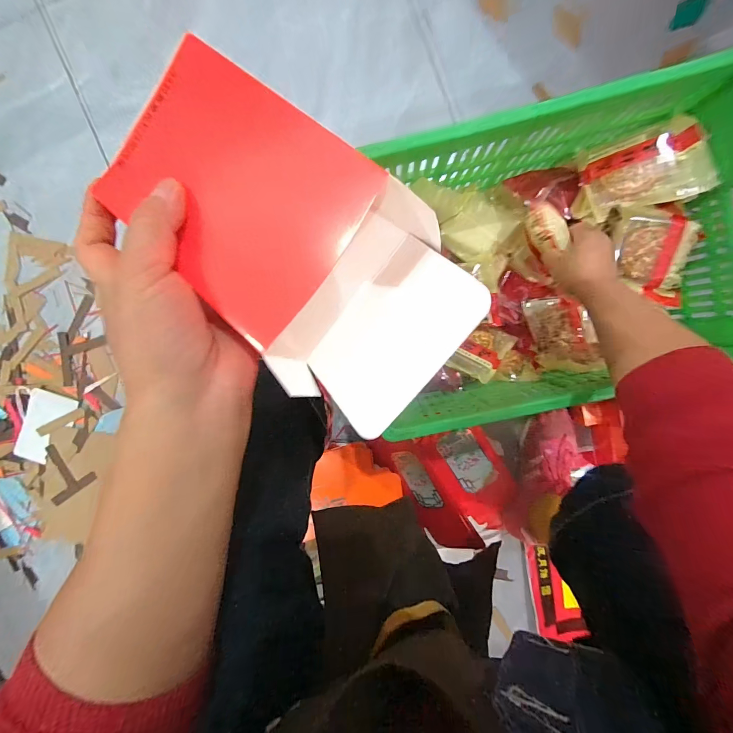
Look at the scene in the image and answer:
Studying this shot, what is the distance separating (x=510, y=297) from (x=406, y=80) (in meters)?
0.406

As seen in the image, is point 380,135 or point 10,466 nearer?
point 380,135

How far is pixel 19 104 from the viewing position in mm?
653

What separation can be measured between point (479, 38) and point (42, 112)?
810 mm

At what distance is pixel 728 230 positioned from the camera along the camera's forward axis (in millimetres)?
430

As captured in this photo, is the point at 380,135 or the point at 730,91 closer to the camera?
the point at 730,91

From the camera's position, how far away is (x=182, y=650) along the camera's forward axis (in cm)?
17.1

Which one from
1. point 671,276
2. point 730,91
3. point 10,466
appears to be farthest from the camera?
point 10,466

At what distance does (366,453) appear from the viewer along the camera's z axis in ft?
2.083

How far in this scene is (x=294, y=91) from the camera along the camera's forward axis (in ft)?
1.898

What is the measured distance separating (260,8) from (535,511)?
0.982 meters

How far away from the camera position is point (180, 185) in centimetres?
17.5

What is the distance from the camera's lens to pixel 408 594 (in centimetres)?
51.2

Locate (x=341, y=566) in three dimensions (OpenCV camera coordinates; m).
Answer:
(-0.036, 0.281, 0.495)

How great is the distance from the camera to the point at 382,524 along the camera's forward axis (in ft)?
1.781

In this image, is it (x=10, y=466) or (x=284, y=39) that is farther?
(x=10, y=466)

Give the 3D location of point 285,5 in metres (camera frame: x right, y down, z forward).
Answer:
(-0.143, -0.634, 0.618)

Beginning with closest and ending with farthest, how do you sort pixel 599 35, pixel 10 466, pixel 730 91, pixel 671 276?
pixel 730 91, pixel 671 276, pixel 599 35, pixel 10 466

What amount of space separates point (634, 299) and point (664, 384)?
0.109 m

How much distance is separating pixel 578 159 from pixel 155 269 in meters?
0.570

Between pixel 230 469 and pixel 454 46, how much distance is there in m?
0.766

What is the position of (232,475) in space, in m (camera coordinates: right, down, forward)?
(-0.069, 0.057, 0.182)

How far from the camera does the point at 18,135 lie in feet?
2.194
